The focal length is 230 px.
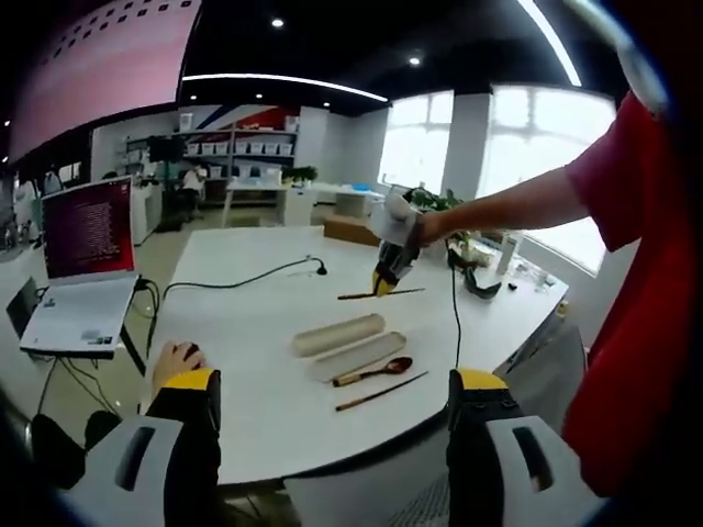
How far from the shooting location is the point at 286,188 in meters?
2.976

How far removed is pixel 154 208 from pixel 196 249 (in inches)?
139.26

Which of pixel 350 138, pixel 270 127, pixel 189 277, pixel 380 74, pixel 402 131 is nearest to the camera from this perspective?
pixel 189 277

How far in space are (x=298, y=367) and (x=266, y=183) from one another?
318.4 cm

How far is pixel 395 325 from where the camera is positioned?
61.1cm

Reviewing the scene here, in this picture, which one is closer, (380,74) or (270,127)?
(380,74)

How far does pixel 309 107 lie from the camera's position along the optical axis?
4.974m

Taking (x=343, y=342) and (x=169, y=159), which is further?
(x=169, y=159)

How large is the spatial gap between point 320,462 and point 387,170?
4936mm

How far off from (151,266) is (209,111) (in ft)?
14.818

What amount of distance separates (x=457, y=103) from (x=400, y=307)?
3539 mm

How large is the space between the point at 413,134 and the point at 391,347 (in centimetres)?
429.7

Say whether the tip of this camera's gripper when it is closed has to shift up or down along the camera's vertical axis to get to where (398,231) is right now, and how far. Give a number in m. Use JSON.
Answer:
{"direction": "up", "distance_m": 0.105}

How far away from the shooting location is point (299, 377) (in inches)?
16.29

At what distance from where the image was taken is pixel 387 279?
0.429 meters

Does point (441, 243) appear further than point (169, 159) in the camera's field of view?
No

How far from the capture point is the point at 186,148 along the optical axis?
4.052m

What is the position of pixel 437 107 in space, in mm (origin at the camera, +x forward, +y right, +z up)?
(3070, 1594, 2734)

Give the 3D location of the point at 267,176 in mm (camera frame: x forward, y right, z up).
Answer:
(3346, -1221, 1426)

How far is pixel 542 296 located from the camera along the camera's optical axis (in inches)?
35.92

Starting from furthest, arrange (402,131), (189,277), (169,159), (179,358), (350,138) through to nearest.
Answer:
(350,138) > (402,131) > (169,159) > (189,277) > (179,358)

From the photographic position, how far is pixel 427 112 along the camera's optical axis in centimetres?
329.3

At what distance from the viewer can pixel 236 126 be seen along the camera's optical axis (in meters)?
4.545

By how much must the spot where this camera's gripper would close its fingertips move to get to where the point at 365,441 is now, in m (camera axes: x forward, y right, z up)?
(0.177, 0.036, -0.236)

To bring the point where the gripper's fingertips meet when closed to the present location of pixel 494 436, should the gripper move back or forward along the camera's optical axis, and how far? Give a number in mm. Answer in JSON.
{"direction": "back", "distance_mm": 75}

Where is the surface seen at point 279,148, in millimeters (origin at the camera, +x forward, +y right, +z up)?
(5020, -1593, 2877)

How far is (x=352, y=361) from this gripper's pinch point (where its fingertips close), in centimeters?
38.0
